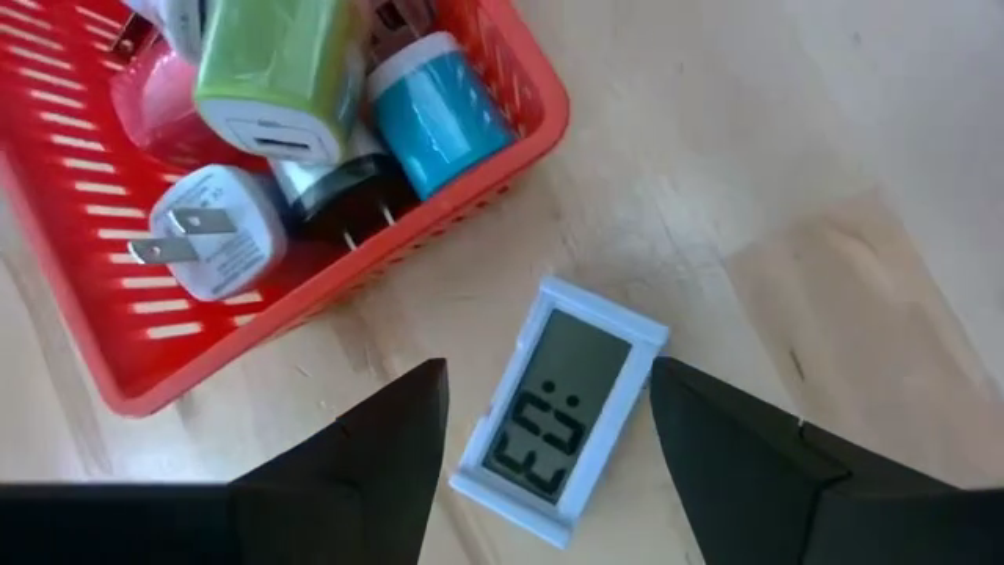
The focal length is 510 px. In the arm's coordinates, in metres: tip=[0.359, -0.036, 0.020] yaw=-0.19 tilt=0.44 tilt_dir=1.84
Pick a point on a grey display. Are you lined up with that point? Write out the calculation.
Grey display: at (581, 355)
Spot straight below the gripper: (560, 368)
Error right in the picture ~ 0.005 m
Error up in the picture ~ 0.004 m
Picture right, in the arm's axes = (cos(yaw), sin(yaw)) = (cos(-0.19), sin(-0.19)) = (0.982, -0.189)
Picture up, in the arm's axes = (-sin(yaw), cos(yaw)) = (0.189, 0.982)
Move = error right * picture right + error up * picture up = 0.005 * (0.982, -0.189) + 0.004 * (0.189, 0.982) = (0.006, 0.003) m
Target = tip + move = (0.359, -0.036) + (0.006, 0.003) = (0.365, -0.033) m
Length of the move = sqrt(0.006**2 + 0.003**2) = 0.007 m
Lined up (within 0.02 m)? 0.007 < 0.02, so yes
